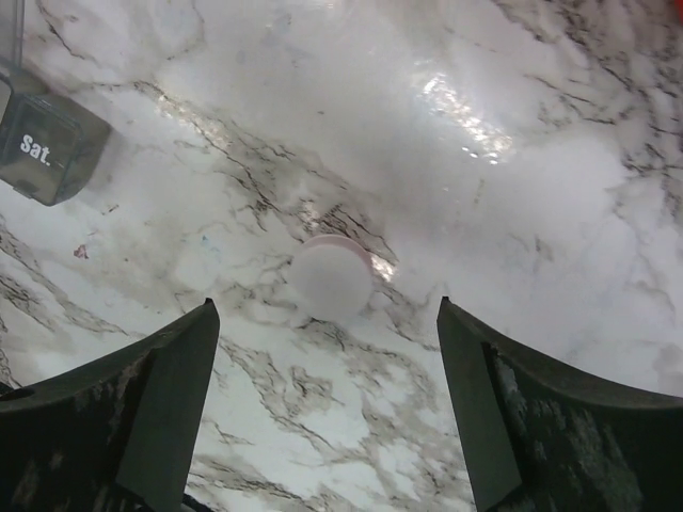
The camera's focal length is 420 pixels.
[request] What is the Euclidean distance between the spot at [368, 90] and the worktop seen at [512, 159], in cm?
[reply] It comes to 6.7 centimeters.
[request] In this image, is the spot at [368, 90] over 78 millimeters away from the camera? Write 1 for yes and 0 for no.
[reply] 1
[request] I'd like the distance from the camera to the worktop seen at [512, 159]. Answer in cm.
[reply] 17.6 centimeters or so.
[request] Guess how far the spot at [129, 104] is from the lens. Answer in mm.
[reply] The depth is 177 millimeters.
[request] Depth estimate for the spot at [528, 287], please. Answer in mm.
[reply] I'd say 197 millimeters.
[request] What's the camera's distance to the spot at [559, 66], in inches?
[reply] About 6.3 inches from the camera.
